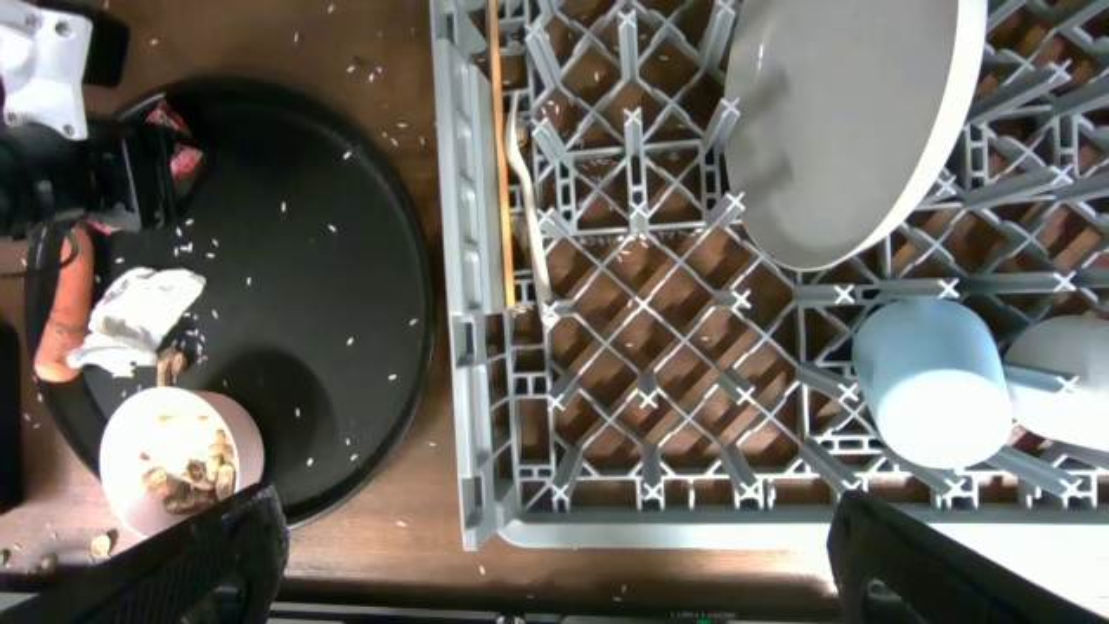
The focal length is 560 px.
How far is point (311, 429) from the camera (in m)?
0.45
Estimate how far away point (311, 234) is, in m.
0.45
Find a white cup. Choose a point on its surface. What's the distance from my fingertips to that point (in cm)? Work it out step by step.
Where the fingertips would meet: pixel (548, 517), depth ≈ 9.5 cm
White cup: pixel (926, 357), depth ≈ 29.2 cm
Ahead = object depth - fingertip depth = 29.2 - 9.5 = 19.7 cm
Right of the fingertips ≈ 19.7 cm
Down from the fingertips ≈ -1.0 cm
Distance = √(ahead² + right² + down²) = √(19.7² + 19.7² + (-1.0)²) = 27.9 cm
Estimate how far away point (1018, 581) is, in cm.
6.4
